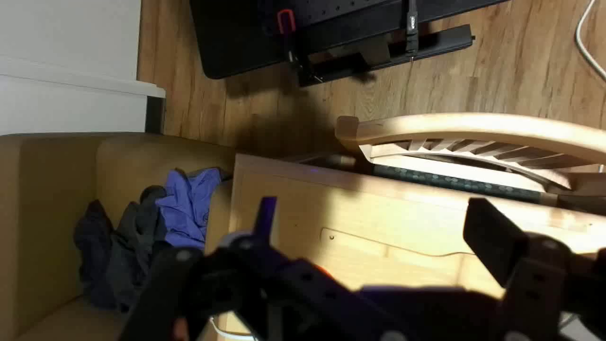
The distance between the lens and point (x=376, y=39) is 0.626 meters.
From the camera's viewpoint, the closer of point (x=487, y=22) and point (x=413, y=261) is point (x=413, y=261).
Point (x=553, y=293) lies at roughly 0.086 meters from the camera.
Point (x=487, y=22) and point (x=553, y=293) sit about 1.407 meters from each other.
